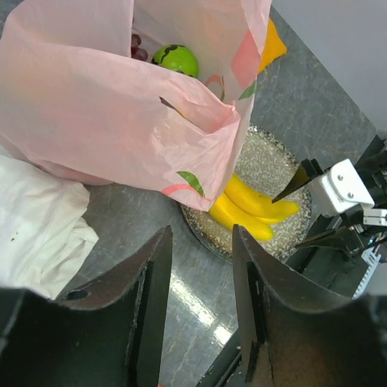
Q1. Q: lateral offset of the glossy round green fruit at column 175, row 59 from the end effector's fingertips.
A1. 4.4 cm to the left

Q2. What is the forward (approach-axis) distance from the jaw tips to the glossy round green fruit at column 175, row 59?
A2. 41.5 cm

